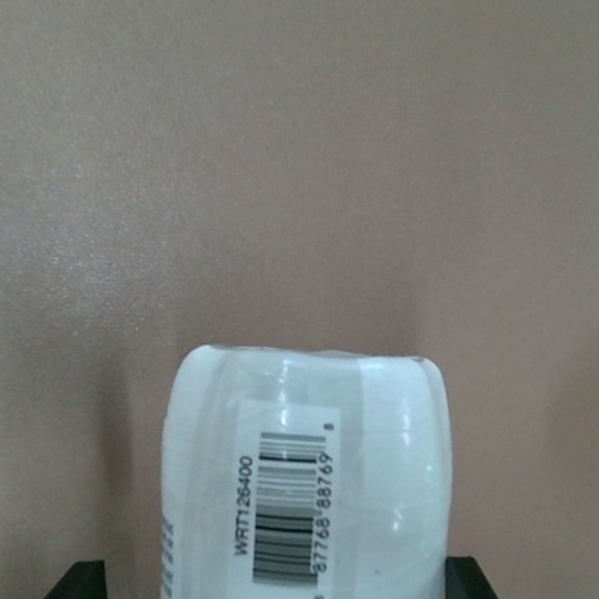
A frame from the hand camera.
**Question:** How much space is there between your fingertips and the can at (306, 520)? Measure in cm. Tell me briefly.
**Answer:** Right now, the can at (306, 520) is 5.2 cm from the gripper tips.

